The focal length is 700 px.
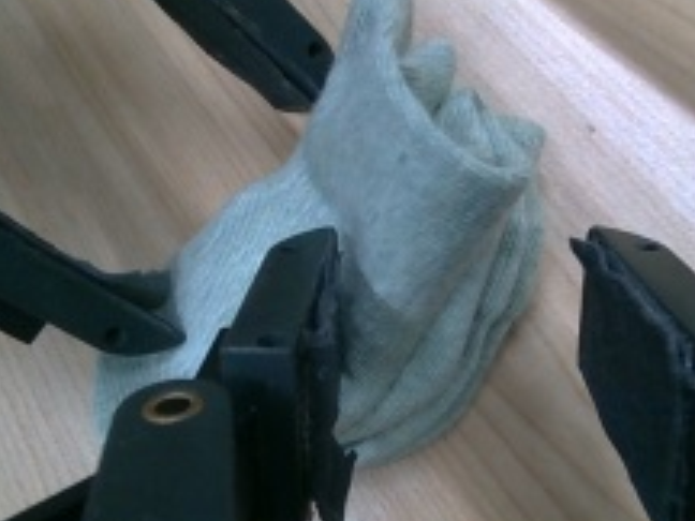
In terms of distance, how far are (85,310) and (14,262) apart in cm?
1.2

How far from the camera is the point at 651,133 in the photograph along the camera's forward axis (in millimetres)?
124

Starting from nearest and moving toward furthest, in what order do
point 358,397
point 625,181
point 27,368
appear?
point 358,397 → point 625,181 → point 27,368

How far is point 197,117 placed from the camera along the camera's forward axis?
0.16 metres

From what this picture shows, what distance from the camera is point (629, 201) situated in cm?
12.2

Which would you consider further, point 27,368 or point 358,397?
point 27,368

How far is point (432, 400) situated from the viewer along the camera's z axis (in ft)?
0.36

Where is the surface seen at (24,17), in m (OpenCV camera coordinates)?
(-0.082, -0.062, 0.182)

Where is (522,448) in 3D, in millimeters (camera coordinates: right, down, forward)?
(29, 31, 115)

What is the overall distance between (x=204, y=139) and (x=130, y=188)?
1.9 cm

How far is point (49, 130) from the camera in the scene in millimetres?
167

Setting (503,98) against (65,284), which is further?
(503,98)

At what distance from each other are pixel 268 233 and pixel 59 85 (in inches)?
3.93

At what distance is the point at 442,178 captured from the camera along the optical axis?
0.266ft

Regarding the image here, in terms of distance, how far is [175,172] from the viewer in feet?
0.50

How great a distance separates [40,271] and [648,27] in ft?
0.38

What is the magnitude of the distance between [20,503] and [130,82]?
0.09 metres

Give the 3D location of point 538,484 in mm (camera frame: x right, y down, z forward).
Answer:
(31, 36, 113)

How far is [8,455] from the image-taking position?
0.14 meters

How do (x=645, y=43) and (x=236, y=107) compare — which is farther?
(x=236, y=107)

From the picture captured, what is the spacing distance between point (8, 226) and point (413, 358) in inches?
2.40

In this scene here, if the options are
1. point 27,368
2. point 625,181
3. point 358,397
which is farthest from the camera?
point 27,368

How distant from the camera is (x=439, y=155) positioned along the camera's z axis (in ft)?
0.26
